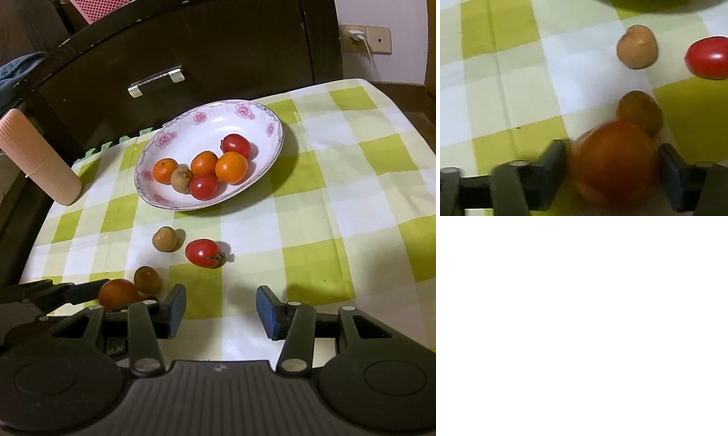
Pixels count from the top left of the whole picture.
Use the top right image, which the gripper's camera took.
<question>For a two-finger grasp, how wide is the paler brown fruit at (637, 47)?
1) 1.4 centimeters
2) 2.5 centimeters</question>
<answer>2</answer>
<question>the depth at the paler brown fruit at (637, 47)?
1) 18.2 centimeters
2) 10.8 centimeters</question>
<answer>1</answer>
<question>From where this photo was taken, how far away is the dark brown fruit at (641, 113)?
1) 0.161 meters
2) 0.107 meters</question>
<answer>1</answer>
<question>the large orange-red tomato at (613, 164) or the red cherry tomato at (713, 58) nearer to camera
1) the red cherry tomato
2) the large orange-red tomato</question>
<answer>2</answer>
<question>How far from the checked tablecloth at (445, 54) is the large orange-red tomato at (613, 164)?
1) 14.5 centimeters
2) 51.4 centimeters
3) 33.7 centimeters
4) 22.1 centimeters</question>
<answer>1</answer>
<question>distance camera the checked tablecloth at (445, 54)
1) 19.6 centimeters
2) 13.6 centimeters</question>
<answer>1</answer>
